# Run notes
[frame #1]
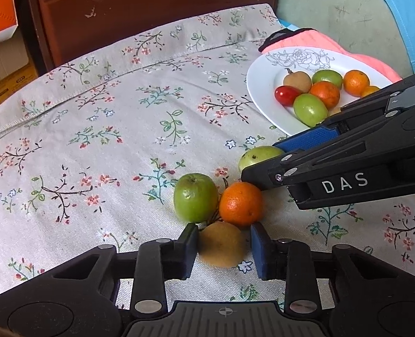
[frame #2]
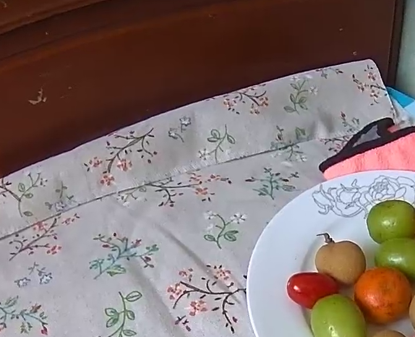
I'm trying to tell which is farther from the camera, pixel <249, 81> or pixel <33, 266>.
Pixel <249, 81>.
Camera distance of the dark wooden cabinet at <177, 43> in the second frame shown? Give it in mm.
Around 388 mm.
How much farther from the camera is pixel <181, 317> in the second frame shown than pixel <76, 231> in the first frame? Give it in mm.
90 mm.
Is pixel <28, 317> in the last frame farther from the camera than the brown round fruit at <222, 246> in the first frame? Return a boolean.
True
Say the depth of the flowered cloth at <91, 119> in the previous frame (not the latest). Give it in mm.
Around 250 mm.
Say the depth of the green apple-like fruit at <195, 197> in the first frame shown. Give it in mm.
Around 156 mm.
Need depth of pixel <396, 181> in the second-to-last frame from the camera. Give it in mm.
Around 80 mm.
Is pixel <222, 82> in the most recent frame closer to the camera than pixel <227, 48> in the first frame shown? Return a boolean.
False
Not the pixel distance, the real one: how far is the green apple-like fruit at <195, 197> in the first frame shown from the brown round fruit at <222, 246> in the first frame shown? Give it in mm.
Around 33 mm.
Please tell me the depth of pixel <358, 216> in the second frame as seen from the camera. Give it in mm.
Around 296 mm.
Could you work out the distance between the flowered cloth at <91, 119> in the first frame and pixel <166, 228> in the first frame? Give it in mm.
Around 149 mm.
